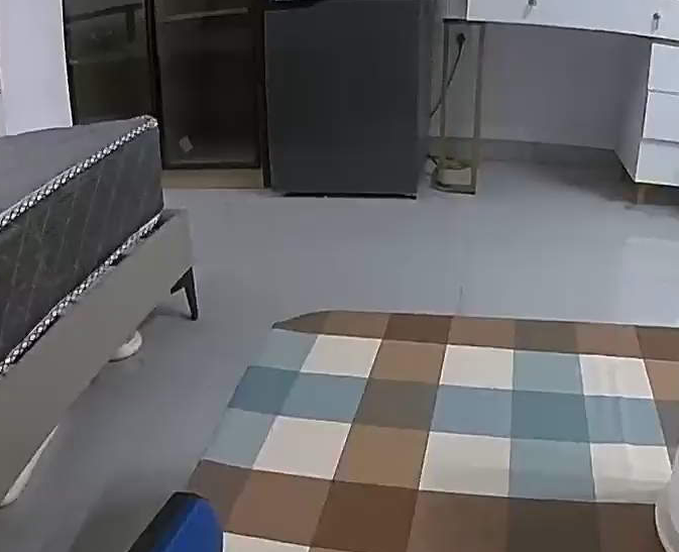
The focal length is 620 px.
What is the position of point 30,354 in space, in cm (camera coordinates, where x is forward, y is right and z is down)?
(80.8, -44.6, 9.9)

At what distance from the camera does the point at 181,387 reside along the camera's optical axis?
1.139m

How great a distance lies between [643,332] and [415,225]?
1.217 meters

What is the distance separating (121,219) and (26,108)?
154.7cm

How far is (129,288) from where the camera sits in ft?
3.513

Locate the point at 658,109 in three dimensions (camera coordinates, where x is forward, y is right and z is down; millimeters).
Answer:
(1685, 948, -535)

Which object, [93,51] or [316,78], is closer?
[316,78]

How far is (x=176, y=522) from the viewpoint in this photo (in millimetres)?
99

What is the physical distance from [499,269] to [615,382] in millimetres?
1014

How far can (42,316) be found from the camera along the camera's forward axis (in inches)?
34.17

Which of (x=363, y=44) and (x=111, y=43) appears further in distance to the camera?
(x=111, y=43)

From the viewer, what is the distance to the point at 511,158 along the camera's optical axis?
228.6cm

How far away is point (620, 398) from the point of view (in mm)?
484

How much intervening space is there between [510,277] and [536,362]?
0.950 meters

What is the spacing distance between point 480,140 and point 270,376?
1.758m

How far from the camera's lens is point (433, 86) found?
7.081ft

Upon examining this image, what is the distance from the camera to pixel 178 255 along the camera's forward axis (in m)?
1.240

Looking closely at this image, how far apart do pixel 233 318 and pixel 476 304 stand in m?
0.537

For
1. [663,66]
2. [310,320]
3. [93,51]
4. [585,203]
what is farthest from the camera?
[93,51]

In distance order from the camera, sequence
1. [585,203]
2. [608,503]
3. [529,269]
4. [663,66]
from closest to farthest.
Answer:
[608,503], [529,269], [663,66], [585,203]

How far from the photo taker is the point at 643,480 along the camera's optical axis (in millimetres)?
396

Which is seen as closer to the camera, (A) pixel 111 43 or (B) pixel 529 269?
(B) pixel 529 269

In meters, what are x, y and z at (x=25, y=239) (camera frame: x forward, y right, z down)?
(0.817, -0.456, -0.060)
